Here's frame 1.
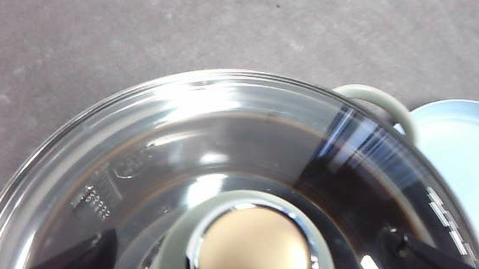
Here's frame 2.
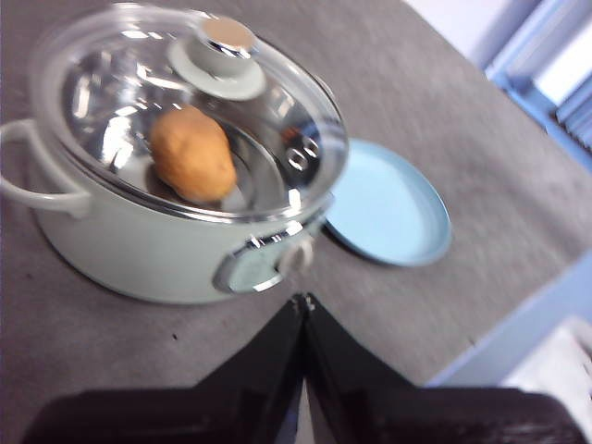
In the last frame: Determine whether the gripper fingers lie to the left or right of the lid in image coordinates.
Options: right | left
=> right
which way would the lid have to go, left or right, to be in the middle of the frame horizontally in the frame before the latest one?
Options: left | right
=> left
